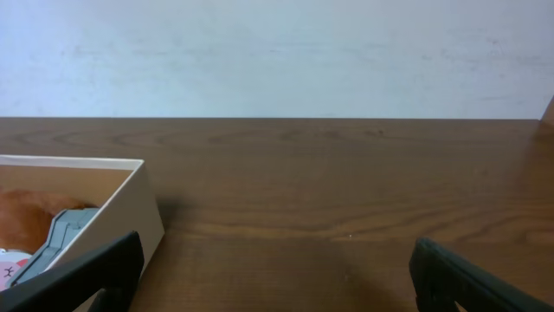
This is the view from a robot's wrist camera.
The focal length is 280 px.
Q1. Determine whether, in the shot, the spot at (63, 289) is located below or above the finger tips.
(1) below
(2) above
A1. 1

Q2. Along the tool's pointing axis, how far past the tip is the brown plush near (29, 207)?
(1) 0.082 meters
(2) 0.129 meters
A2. 2

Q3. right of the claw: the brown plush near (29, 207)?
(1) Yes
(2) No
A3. 2

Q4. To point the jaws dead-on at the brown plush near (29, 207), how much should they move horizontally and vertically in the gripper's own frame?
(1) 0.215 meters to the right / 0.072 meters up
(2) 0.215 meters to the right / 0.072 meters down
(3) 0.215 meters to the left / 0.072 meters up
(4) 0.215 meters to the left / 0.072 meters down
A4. 4

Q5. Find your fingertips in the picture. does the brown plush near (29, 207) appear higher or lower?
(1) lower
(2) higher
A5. 2

